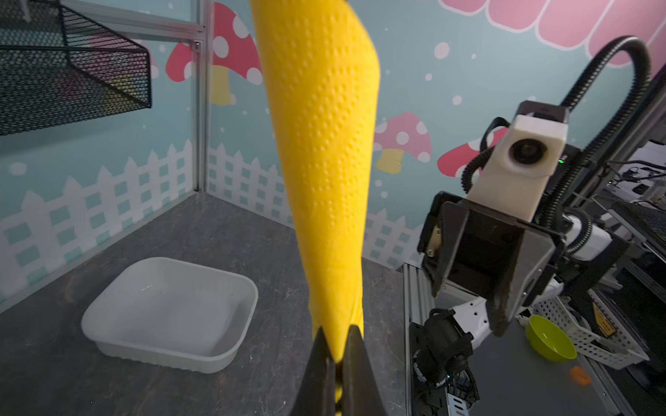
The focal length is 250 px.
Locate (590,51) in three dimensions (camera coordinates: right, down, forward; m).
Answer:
(0.526, -0.298, 0.481)

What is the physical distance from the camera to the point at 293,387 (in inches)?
17.82

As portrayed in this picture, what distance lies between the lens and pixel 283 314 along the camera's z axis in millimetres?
557

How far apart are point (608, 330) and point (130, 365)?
1.168 m

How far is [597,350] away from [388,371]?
62.8 centimetres

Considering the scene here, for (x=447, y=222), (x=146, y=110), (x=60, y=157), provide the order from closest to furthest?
(x=447, y=222)
(x=60, y=157)
(x=146, y=110)

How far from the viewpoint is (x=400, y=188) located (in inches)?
27.50

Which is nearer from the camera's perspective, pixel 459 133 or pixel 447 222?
pixel 447 222

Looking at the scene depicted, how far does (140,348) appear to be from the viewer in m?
0.381

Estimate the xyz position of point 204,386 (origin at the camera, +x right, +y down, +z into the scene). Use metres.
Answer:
(-0.210, 0.273, 0.420)

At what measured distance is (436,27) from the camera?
20.46 inches

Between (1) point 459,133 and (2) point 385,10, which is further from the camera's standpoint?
(1) point 459,133

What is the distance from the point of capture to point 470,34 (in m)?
0.511

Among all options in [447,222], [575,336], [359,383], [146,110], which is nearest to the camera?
[359,383]

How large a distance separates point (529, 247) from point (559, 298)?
815 millimetres

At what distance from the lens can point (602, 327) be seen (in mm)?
711

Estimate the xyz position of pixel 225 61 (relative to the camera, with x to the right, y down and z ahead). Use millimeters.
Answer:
(-290, -372, 665)

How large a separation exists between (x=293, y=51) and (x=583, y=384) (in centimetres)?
95.5

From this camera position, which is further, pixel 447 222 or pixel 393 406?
pixel 393 406

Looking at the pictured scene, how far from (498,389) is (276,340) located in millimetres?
494

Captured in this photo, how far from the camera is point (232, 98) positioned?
0.706 m

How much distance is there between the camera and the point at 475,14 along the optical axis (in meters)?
0.496

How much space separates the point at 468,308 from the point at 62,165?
0.805 m
